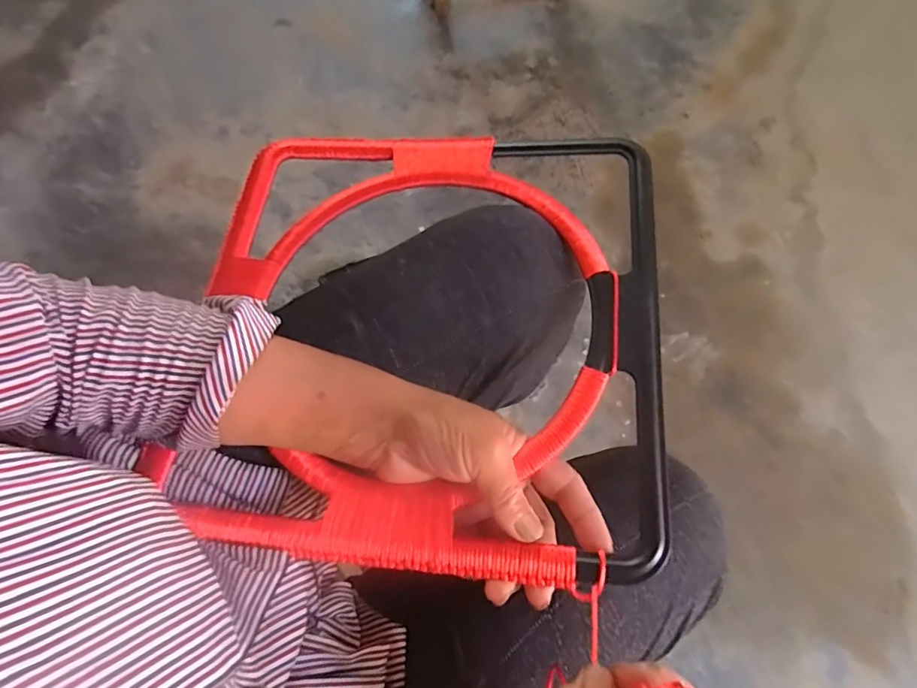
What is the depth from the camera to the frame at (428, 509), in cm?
36.8
